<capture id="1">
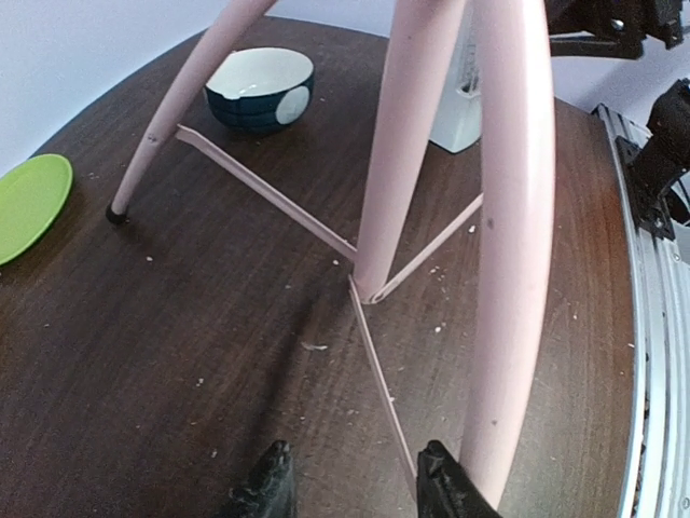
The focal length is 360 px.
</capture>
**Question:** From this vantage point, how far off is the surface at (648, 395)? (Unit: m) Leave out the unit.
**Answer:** 0.230

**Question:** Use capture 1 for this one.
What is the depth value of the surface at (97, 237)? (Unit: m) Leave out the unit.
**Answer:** 0.267

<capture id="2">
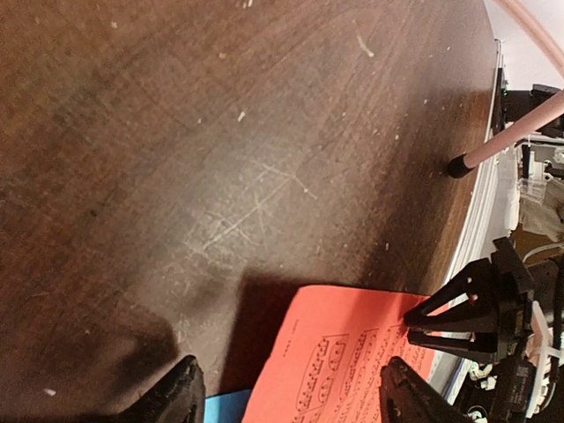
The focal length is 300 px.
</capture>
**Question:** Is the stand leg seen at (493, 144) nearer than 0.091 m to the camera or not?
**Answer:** no

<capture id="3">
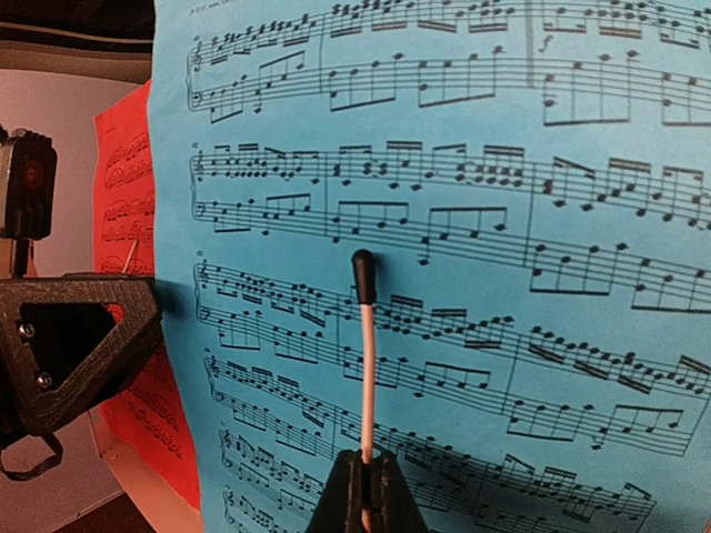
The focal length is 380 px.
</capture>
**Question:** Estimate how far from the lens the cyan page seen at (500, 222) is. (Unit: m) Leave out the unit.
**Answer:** 0.081

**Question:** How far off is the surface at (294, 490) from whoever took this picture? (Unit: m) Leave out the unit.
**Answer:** 0.128

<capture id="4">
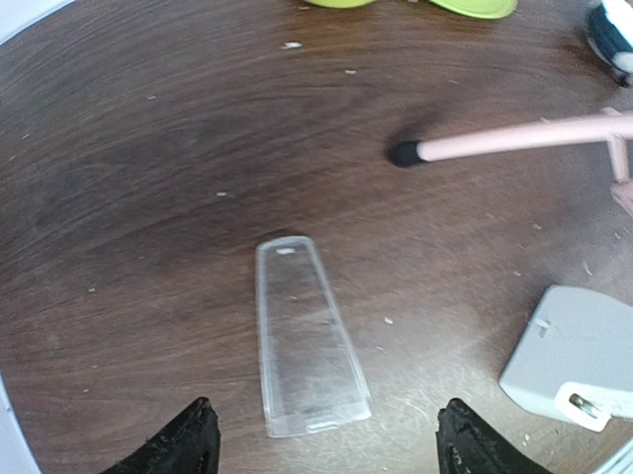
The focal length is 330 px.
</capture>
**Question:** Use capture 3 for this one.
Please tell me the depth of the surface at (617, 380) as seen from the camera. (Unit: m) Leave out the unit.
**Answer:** 0.071

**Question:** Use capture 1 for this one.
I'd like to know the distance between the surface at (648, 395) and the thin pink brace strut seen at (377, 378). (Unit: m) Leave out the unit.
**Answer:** 0.242

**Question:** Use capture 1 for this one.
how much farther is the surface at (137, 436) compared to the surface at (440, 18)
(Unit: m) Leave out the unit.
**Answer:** 0.086

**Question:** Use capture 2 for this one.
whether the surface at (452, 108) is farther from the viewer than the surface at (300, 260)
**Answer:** yes

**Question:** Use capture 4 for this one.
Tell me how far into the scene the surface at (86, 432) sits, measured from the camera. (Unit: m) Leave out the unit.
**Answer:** 0.205

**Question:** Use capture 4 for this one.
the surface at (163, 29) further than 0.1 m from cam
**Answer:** yes

